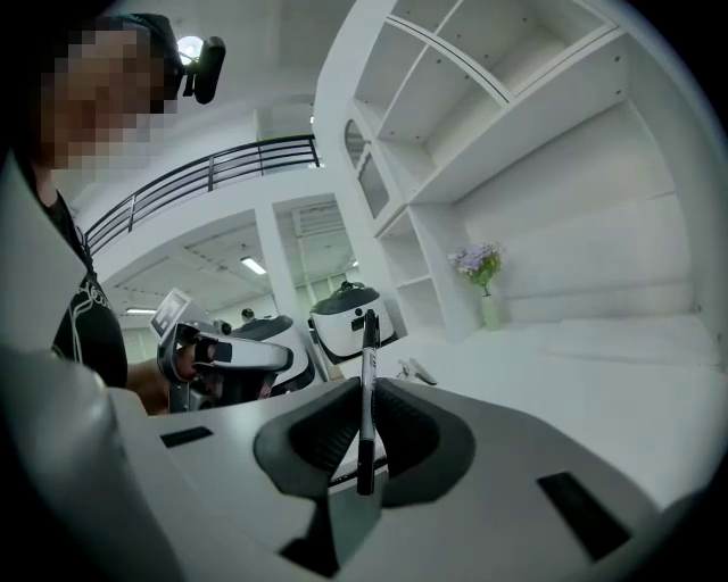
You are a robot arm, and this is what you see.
**Question:** Work out whether the point at column 250, row 246 or the point at column 366, row 237 is the more distant one.
**Answer:** It would be the point at column 250, row 246.

**Question:** Which is more close to camera, the black pen at column 366, row 388 or the point at column 261, row 260?
**Answer:** The black pen at column 366, row 388 is nearer.

**Question:** How far does the camera sit from the point at column 382, row 213?
**Answer:** About 674 mm.

